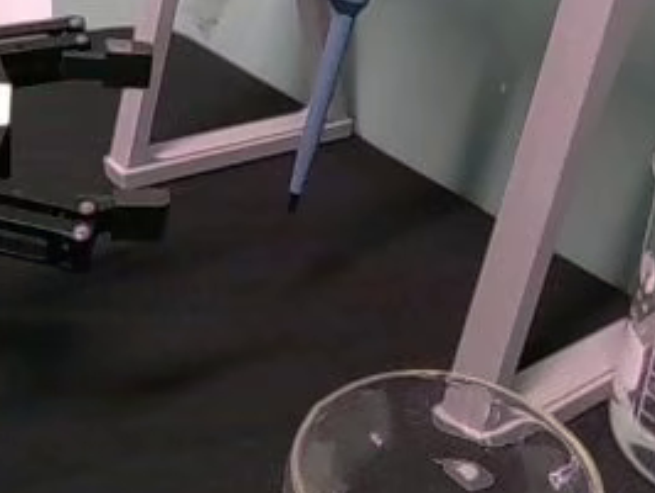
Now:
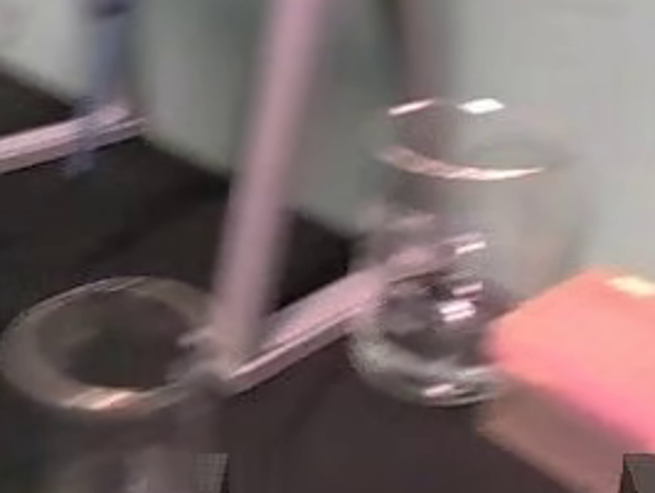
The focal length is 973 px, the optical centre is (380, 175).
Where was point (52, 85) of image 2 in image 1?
[255, 74]
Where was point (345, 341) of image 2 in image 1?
[604, 413]
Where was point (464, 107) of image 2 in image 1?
out of view
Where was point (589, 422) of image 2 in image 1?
out of view
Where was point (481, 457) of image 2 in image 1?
out of view
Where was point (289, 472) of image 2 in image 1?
out of view
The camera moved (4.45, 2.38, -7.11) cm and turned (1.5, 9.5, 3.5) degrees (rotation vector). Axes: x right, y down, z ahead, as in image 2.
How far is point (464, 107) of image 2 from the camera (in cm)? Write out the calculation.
In image 1: out of view, so can't triangulate
Depth by eye ≈ 46.8 cm
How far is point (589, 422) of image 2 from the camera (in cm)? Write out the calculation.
In image 1: out of view, so can't triangulate
Depth by eye ≈ 38.3 cm
